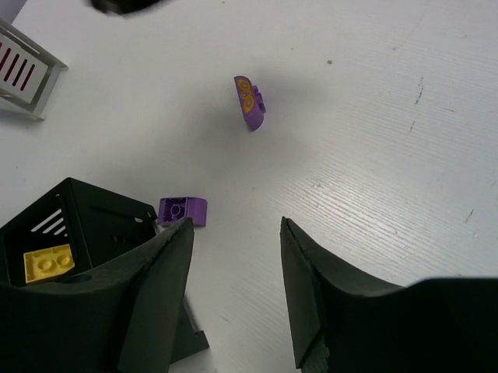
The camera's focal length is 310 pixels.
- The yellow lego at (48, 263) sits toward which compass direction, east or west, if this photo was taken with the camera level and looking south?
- East.
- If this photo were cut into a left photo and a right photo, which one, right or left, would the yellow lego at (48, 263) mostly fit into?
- Left.
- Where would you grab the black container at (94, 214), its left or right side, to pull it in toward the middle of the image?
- Right.
